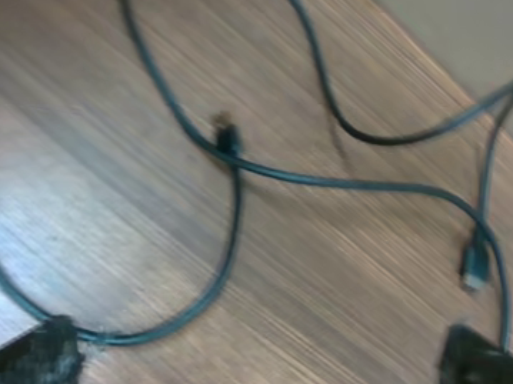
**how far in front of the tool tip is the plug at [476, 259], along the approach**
21.2 cm in the pointing direction.

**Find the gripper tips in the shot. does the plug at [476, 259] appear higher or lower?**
The plug at [476, 259] is higher in the shot.

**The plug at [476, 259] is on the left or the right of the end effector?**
From what I can see, right.

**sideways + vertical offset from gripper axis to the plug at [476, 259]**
The gripper should go 15.6 cm to the right and 13.2 cm down.

